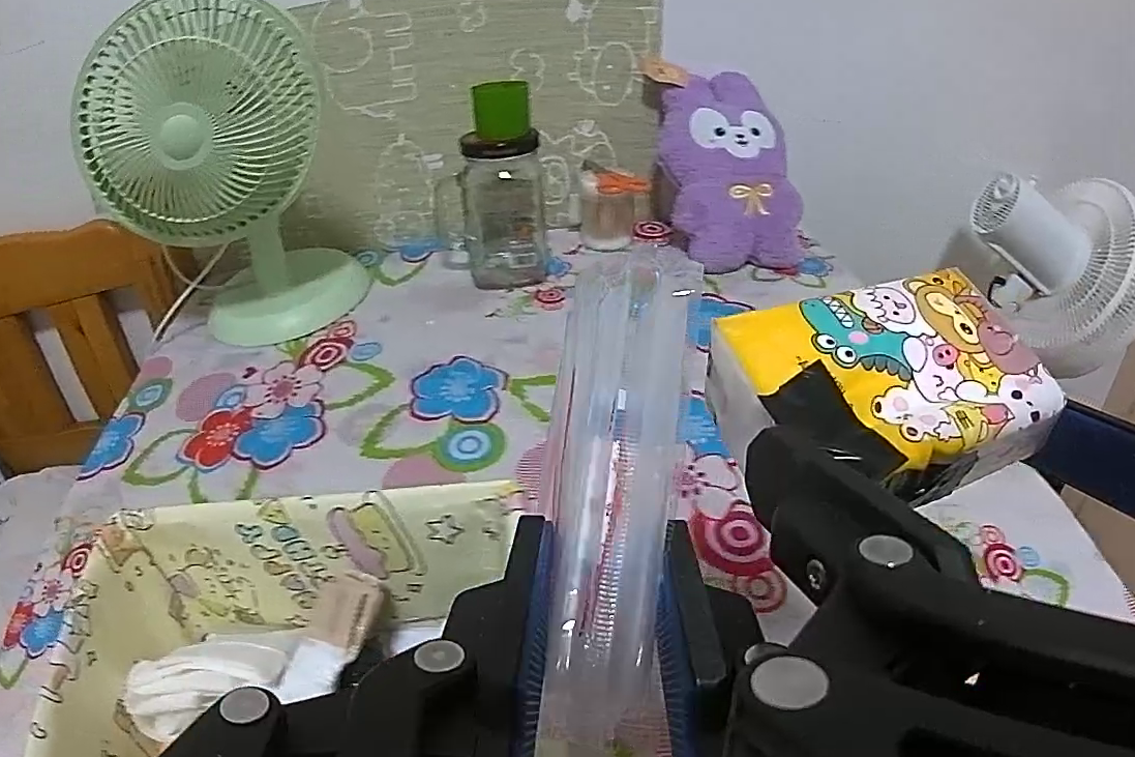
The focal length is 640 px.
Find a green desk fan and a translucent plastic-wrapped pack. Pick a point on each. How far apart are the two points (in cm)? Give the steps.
Green desk fan: at (195, 107), depth ≈ 36.4 cm
Translucent plastic-wrapped pack: at (620, 397), depth ≈ 12.6 cm
Gap across the image ≈ 35.2 cm
Depth gap = 36.4 − 12.6 = 23.8 cm
Total distance = √(gap across the image² + depth gap²) = √(35.2² + 23.8²) = 42.5 cm
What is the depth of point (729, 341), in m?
0.130
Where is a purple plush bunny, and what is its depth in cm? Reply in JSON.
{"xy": [735, 209], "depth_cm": 59.3}
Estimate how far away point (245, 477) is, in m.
0.389
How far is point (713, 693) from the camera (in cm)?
7.0
